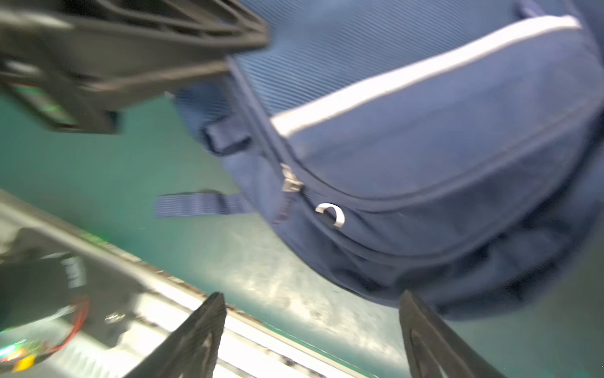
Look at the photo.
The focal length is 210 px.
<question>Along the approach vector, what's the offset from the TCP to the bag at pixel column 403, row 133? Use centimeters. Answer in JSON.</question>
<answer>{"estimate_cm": 3.9}</answer>
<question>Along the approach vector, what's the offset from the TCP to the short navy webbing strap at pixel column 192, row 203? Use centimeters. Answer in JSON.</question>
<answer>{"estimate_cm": 16.7}</answer>
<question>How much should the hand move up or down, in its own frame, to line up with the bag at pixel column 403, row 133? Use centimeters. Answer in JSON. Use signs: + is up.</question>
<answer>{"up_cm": 6.2}</answer>
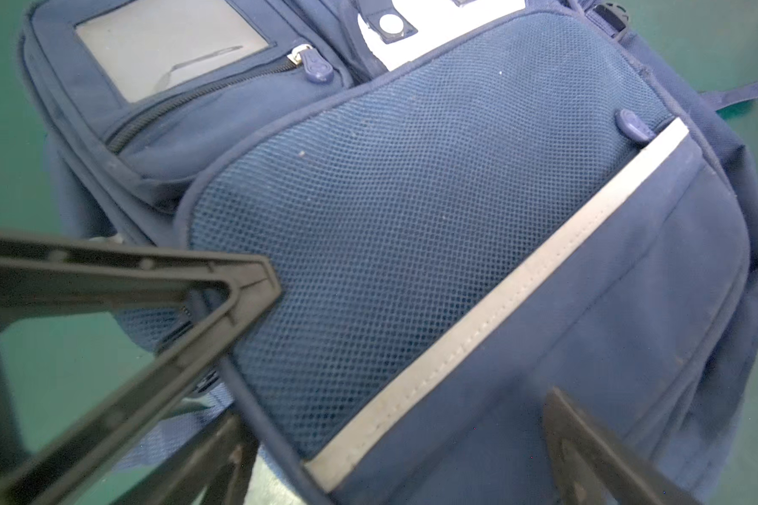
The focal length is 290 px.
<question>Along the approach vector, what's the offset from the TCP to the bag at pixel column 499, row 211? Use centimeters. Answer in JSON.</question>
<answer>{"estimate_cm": 4.4}</answer>
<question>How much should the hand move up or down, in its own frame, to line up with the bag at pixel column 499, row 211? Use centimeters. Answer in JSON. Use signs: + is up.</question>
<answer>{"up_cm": 4.7}</answer>
